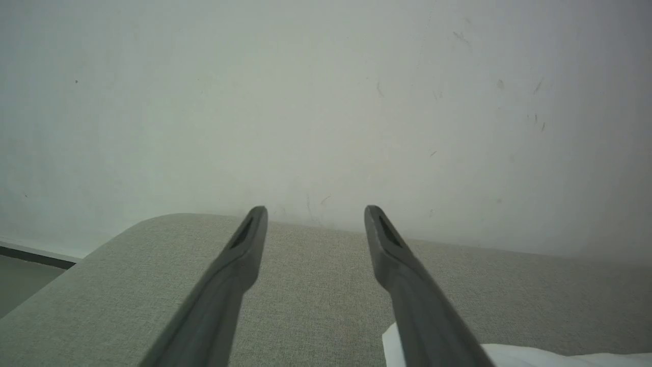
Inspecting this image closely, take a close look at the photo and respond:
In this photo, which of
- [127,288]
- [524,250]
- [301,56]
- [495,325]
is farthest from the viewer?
[524,250]

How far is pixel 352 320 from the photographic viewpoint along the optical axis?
236 millimetres

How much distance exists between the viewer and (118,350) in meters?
0.210

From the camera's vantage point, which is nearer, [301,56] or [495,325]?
[495,325]

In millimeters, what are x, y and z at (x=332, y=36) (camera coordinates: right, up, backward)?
(14, 236, -418)

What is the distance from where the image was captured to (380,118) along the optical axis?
0.460 metres

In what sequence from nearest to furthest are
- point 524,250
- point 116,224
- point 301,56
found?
point 301,56 < point 524,250 < point 116,224

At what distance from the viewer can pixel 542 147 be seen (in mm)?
440

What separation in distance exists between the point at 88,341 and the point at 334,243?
27.1 cm

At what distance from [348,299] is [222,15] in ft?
1.582

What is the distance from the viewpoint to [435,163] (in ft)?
1.567

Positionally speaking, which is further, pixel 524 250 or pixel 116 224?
pixel 116 224

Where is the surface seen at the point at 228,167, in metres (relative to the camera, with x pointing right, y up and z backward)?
(-0.205, 0.021, -0.540)

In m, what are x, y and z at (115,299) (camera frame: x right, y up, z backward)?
(-0.225, -0.132, -0.262)

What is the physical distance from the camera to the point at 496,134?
443 millimetres

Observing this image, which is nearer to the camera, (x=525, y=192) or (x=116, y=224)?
(x=525, y=192)

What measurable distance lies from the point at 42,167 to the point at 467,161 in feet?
3.305

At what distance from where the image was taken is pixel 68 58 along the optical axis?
19.25 inches

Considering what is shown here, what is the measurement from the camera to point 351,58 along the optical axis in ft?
1.402

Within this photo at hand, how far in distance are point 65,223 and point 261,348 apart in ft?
2.708

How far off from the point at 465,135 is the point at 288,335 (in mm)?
427

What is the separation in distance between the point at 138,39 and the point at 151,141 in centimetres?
20.1

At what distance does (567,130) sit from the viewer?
1.389ft
